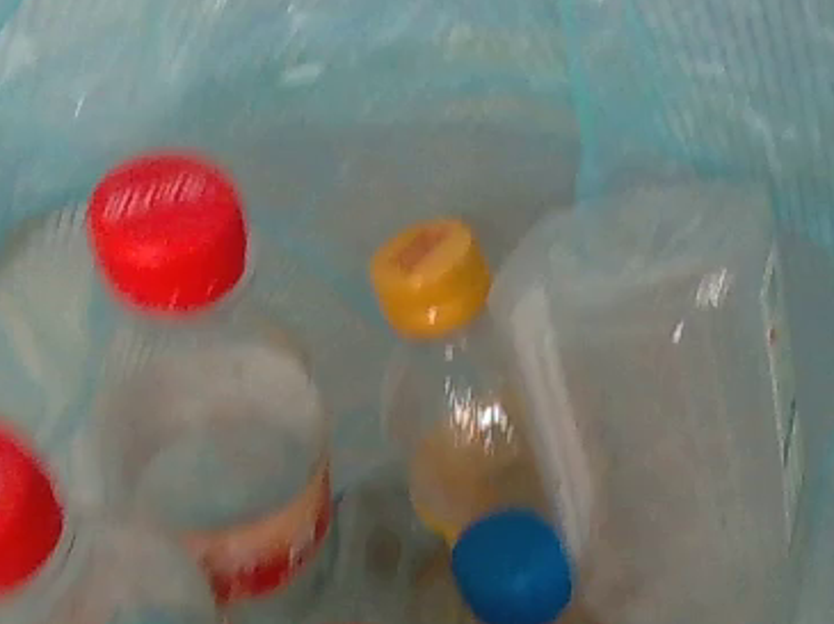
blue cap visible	True
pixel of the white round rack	Not in view
